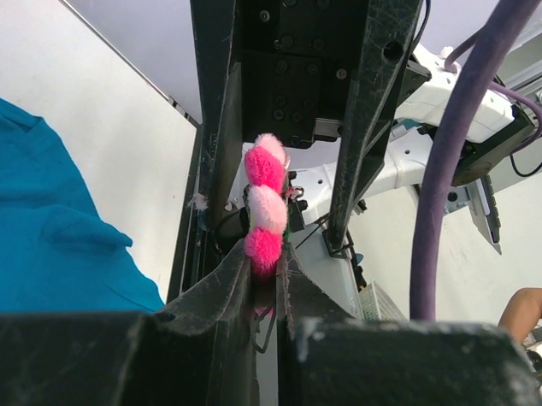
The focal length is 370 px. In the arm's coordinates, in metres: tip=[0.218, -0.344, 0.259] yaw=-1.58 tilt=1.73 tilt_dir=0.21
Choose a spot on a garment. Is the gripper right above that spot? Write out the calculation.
Garment: pixel (21, 251)
Where the gripper would land: (267, 247)
Error right in the picture ≈ -0.040 m
Error up in the picture ≈ 0.113 m
Picture right, in the arm's axes = (cos(yaw), sin(yaw)) = (cos(-1.58), sin(-1.58)) = (-0.009, -1.000)
Picture up, in the arm's axes = (-sin(yaw), cos(yaw)) = (1.000, -0.009)
Move = error right × picture right + error up × picture up = -0.040 × (-0.009, -1.000) + 0.113 × (1.000, -0.009) = (0.113, 0.039) m
Target = tip + move = (0.218, -0.344) + (0.113, 0.039) = (0.331, -0.305) m
Distance to move = √(0.113² + 0.039²) = 0.120 m
Lined up (within 0.02 m)? 0.120 ≥ 0.02, so no
